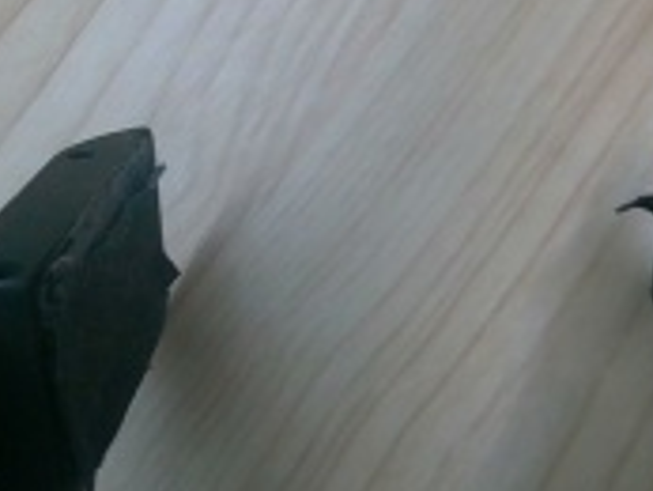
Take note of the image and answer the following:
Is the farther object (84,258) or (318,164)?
(318,164)

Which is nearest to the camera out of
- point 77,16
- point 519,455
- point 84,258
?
point 84,258

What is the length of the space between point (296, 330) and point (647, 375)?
0.150ft

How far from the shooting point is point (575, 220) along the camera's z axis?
11.1cm

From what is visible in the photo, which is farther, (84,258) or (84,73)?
(84,73)

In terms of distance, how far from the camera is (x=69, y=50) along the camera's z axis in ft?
0.402

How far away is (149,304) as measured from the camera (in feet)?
0.300

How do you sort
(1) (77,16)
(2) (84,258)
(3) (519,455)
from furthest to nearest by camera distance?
1. (1) (77,16)
2. (3) (519,455)
3. (2) (84,258)

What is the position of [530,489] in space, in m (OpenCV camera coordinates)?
(0.025, 0.030, 0.102)

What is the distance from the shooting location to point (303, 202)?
114 millimetres

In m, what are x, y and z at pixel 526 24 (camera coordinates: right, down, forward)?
(0.030, -0.033, 0.120)

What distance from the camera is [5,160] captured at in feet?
0.386

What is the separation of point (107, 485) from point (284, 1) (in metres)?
0.072

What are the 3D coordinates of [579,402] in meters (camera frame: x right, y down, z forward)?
(0.032, 0.020, 0.105)

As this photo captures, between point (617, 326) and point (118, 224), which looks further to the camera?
point (617, 326)

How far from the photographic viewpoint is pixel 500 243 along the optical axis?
0.364 ft

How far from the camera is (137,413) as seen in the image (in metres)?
0.107

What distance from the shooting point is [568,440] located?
10.4 cm

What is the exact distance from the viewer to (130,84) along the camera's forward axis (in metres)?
0.120

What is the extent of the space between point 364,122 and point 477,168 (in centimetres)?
1.7

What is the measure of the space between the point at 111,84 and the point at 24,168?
0.056ft

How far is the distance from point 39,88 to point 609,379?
9.0 cm

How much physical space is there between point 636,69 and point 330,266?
0.053m
